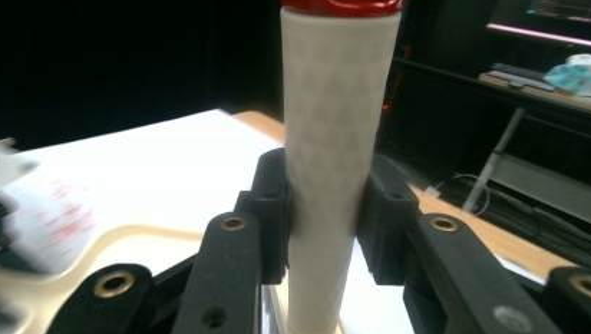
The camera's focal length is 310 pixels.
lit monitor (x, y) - [558, 12]
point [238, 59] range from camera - 1413 millimeters
